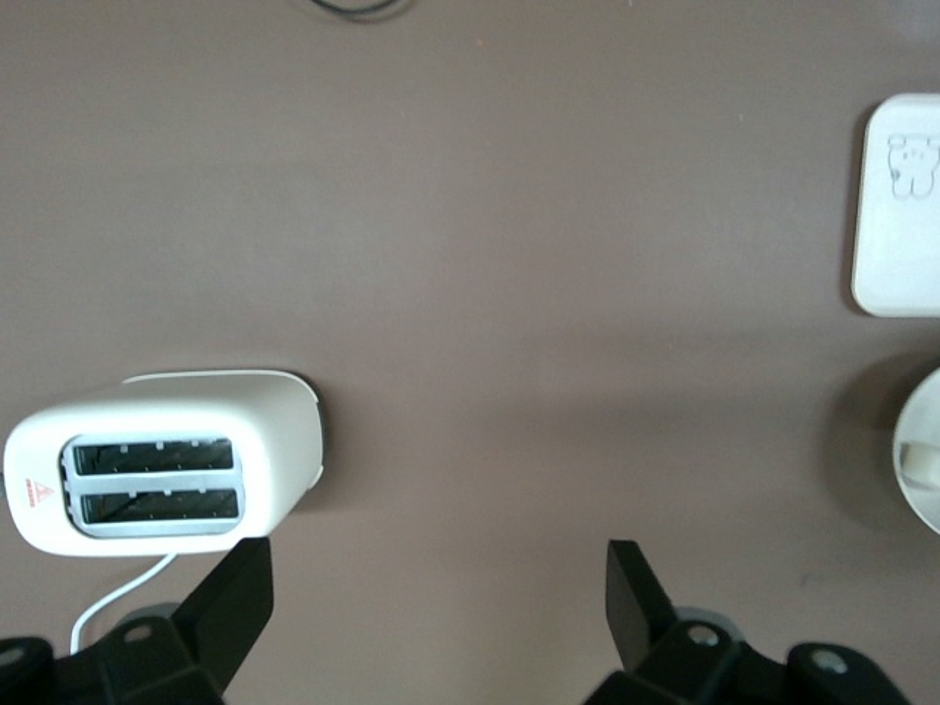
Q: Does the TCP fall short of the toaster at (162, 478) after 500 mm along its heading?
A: nope
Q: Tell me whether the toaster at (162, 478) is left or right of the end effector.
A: left
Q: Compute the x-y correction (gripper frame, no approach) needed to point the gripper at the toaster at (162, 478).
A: 251 mm to the left, 64 mm down
